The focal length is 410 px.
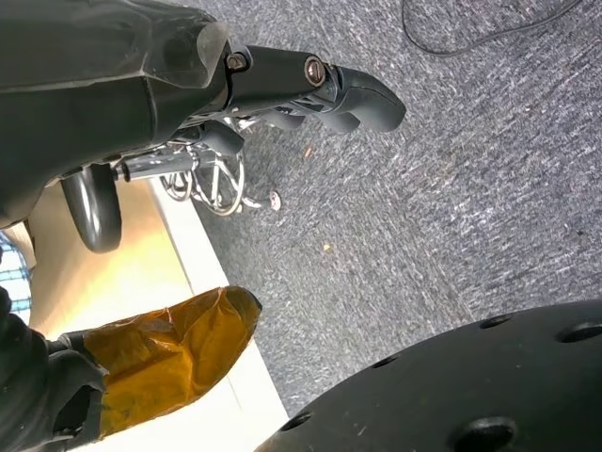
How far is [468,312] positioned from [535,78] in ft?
0.80

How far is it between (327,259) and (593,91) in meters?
0.38

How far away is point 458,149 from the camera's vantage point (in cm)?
42.2

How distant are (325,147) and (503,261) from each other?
0.877 ft

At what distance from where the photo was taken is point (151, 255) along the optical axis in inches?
29.86

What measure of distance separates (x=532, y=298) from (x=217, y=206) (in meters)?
0.53

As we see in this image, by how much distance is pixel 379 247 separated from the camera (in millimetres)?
535

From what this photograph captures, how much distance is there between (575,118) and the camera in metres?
0.34

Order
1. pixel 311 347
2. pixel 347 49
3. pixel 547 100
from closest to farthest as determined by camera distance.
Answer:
pixel 547 100, pixel 347 49, pixel 311 347

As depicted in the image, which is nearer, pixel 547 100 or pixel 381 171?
pixel 547 100

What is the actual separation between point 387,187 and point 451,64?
0.506 feet

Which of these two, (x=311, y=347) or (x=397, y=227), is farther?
(x=311, y=347)

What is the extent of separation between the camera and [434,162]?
44.8cm

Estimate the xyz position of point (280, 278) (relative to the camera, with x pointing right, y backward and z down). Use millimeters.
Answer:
(-37, -718, 92)

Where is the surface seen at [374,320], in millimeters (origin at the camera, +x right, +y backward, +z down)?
(102, -573, 132)

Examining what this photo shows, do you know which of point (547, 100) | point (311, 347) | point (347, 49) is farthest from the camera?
point (311, 347)

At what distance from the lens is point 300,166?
61.3cm

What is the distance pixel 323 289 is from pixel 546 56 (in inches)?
16.46

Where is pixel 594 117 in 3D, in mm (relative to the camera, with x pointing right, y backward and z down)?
(232, -332, -86)

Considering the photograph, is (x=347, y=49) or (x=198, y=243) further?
(x=198, y=243)

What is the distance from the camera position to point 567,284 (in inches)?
14.76

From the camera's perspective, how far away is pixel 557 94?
13.63 inches

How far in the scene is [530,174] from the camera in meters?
0.38
